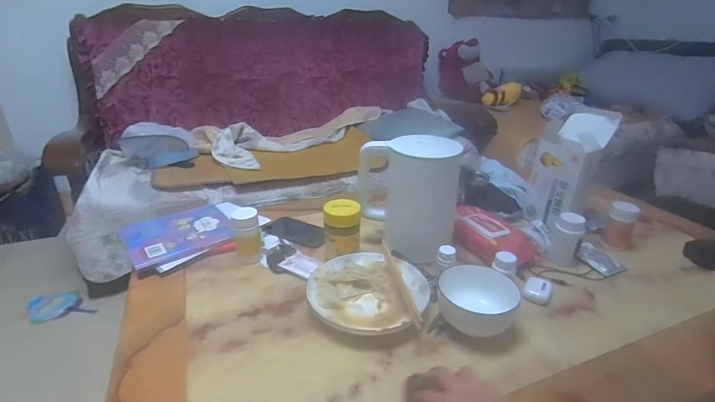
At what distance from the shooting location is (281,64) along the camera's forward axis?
1.793 m

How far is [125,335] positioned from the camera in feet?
1.916

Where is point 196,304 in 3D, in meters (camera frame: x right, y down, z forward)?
(-0.272, 0.175, 0.652)

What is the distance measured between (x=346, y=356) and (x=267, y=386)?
0.119 metres

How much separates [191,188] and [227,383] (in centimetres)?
97.2

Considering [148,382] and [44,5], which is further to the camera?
[44,5]

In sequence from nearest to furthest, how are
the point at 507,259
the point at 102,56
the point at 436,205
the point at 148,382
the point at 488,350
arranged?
the point at 148,382 → the point at 488,350 → the point at 507,259 → the point at 436,205 → the point at 102,56

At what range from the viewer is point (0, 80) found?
1.601 metres

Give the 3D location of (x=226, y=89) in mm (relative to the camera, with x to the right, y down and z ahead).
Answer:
(-588, -501, 1724)

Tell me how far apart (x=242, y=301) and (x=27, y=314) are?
114.4cm

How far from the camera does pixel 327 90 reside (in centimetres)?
192.6

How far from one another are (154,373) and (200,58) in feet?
4.998

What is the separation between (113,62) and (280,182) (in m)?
0.867

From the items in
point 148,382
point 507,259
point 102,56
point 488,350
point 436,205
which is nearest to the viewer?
point 148,382

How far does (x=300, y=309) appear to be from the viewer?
2.132 ft

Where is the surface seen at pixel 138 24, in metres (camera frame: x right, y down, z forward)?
(-0.896, -0.722, 1.581)

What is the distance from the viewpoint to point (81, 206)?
4.073 ft

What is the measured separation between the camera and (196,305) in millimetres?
649

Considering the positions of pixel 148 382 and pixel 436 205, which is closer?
pixel 148 382

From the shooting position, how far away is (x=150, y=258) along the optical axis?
0.739 meters

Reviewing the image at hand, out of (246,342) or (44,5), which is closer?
(246,342)

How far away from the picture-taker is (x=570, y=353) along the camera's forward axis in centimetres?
58.2

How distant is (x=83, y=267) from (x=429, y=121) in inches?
60.80
